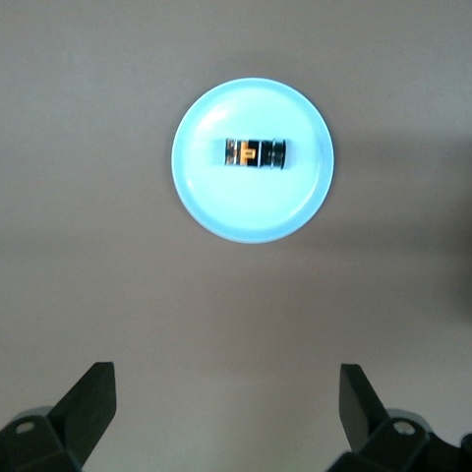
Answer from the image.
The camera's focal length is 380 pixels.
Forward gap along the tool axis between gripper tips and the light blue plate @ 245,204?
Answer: 30.9 centimeters.
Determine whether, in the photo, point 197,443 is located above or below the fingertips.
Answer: Below.
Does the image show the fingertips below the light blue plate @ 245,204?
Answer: Yes.
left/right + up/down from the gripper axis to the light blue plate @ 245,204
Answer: Right 0.2 centimeters and up 7.9 centimeters.
